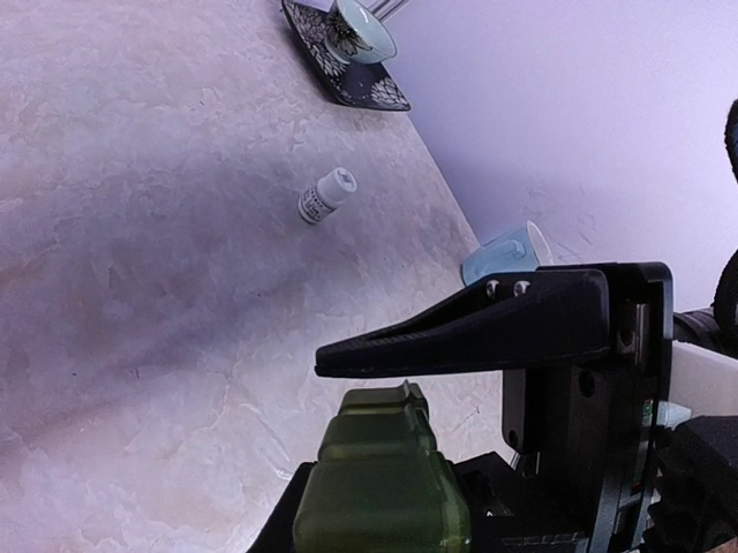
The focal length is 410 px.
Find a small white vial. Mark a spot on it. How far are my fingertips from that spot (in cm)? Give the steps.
Where the fingertips would meet: at (375, 478), depth ≈ 9.4 cm
Small white vial: at (331, 190), depth ≈ 33.1 cm
Forward = object depth - fingertip depth = 33.1 - 9.4 = 23.7 cm
Right of the fingertips ≈ -3.3 cm
Down from the fingertips ≈ -12.2 cm
Straight-line distance = √(forward² + right² + down²) = √(23.7² + (-3.3)² + (-12.2)²) = 26.9 cm
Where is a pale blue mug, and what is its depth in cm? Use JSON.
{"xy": [519, 250], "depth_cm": 46.5}
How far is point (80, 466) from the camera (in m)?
0.15
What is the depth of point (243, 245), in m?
0.29
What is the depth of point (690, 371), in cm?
8.9
